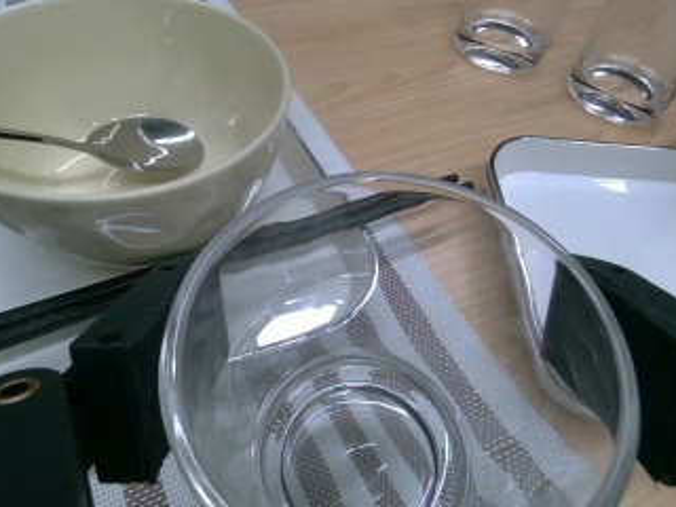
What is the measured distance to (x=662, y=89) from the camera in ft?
0.905

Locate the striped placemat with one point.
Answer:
[480,349]

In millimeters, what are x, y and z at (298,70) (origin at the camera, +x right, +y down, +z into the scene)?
(-25, -117, 293)

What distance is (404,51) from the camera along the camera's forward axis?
0.321 m

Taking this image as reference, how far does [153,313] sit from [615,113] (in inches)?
12.56

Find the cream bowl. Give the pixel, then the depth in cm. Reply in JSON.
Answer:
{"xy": [102, 117], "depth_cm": 20.8}

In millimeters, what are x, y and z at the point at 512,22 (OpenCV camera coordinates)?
(112, -149, 294)

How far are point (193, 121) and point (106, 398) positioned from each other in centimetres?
17.9

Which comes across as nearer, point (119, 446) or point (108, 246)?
point (119, 446)

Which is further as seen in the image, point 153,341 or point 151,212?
point 151,212

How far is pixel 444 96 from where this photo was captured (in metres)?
0.294

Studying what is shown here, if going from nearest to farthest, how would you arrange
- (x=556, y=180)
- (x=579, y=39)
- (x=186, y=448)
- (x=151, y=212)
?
(x=186, y=448) → (x=151, y=212) → (x=556, y=180) → (x=579, y=39)

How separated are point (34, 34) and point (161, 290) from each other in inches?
6.37

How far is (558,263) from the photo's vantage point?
0.292 ft

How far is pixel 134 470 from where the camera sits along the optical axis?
70 mm

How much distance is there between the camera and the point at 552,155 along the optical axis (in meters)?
0.243

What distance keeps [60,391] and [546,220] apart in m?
0.222

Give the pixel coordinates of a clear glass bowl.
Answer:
(398,358)

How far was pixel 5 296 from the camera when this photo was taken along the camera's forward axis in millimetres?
175

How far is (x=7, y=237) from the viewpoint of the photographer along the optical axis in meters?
0.191
